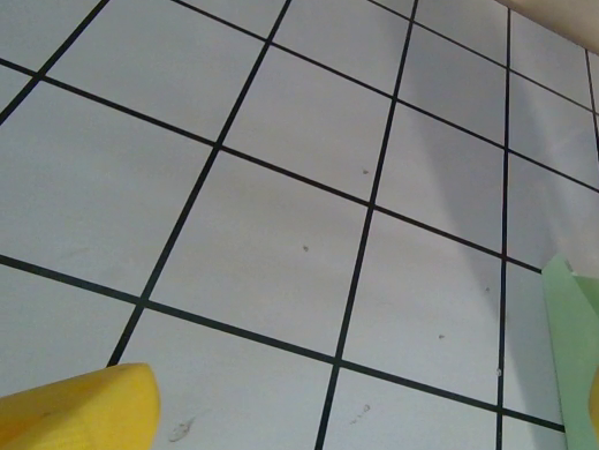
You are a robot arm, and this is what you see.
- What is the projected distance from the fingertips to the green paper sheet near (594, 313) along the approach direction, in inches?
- 6.4 in along the approach axis.
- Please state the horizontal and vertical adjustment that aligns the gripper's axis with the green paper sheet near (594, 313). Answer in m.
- It's 0.142 m right and 0.107 m down.
